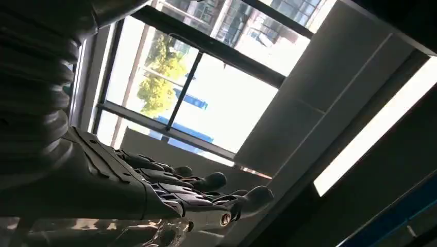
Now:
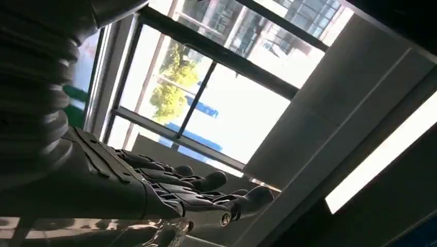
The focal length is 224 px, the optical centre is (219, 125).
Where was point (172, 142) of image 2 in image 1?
[161, 135]
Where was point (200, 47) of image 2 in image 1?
[186, 37]
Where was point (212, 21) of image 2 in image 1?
[197, 10]
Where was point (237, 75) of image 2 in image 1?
[225, 65]
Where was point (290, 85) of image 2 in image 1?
[278, 74]
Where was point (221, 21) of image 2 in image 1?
[206, 11]
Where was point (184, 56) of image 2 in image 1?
[171, 48]
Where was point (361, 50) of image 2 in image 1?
[345, 37]
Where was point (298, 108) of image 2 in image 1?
[285, 96]
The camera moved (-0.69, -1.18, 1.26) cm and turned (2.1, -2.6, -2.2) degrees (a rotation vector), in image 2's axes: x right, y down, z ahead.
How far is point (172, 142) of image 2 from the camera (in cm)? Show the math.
Match in image 1: (161, 135)
Lens distortion: small
Without the rotation = (161, 135) rotated by (-2.1, 2.6, 2.2) degrees = (171, 141)
Disparity in x = 171 − 172 = -1 px, too small to triangulate
Estimated depth ≈ 344.7 cm
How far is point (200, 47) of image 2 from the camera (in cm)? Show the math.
Match in image 1: (186, 37)
Lens distortion: small
Without the rotation = (186, 37) rotated by (-2.1, 2.6, 2.2) degrees = (200, 46)
Disparity in y = 46 − 47 = -1 px, too small to triangulate
Estimated depth ≈ 286.4 cm
